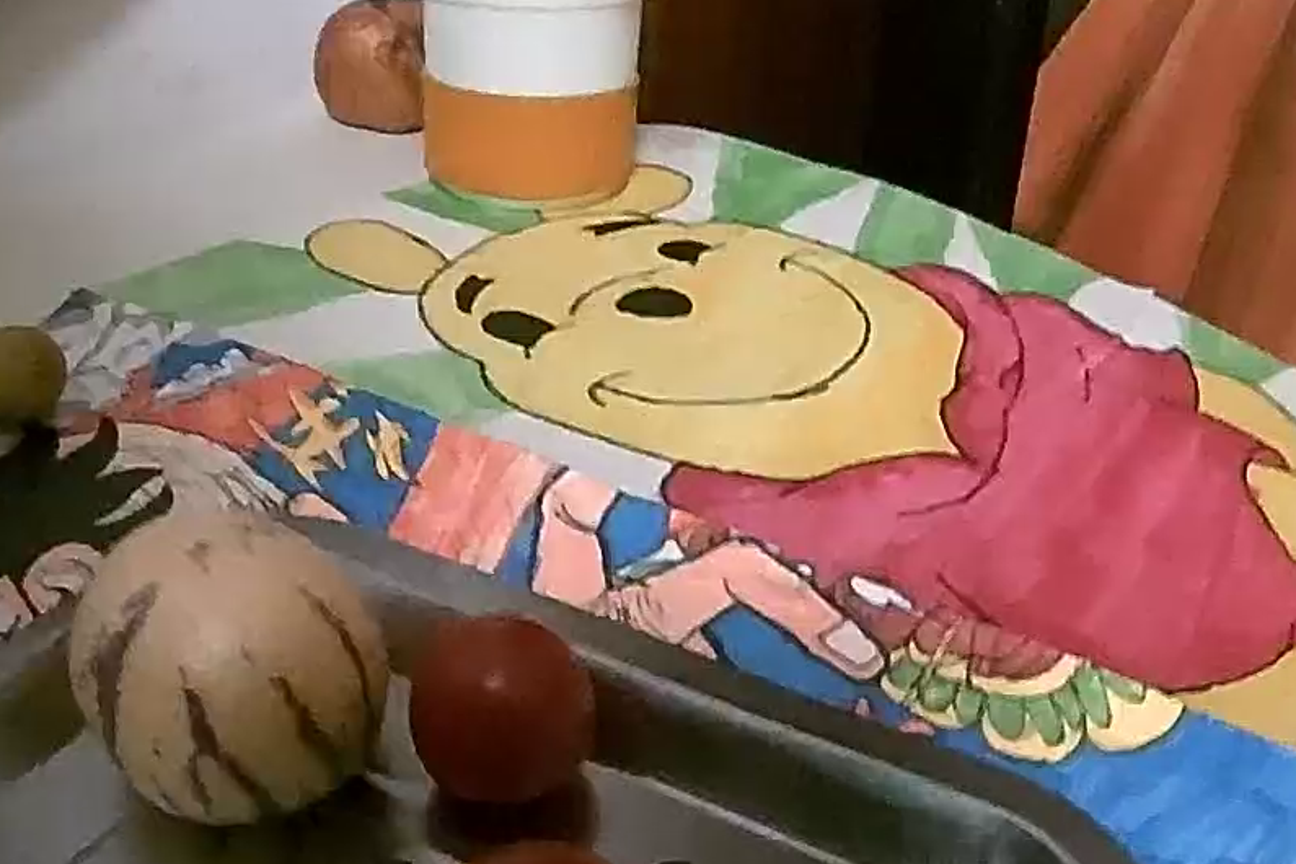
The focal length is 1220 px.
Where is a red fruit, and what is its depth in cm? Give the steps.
Location: (501, 709)
Opposite edges: (502, 613), (502, 807)
Span in pixels = 807 - 613 = 194 px
True span ≈ 3.0 cm
Distance = focal length · true span / span in pixels = 1220 · 3.0 / 194 = 18.9 cm
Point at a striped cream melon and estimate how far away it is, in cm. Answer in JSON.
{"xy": [229, 672], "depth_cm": 17.1}
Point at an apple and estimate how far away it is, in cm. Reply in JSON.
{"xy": [370, 66], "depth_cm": 45.6}
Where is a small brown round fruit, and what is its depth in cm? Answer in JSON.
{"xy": [17, 370], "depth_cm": 28.0}
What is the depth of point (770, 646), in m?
0.213
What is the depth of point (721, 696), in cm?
19.9
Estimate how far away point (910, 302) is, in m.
0.355
